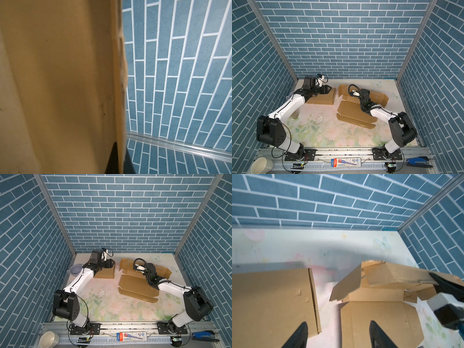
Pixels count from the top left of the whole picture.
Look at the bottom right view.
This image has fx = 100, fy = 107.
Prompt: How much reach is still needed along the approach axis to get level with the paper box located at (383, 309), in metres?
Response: 0.208 m

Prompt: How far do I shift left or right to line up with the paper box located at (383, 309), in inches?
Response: right: 7.1 in

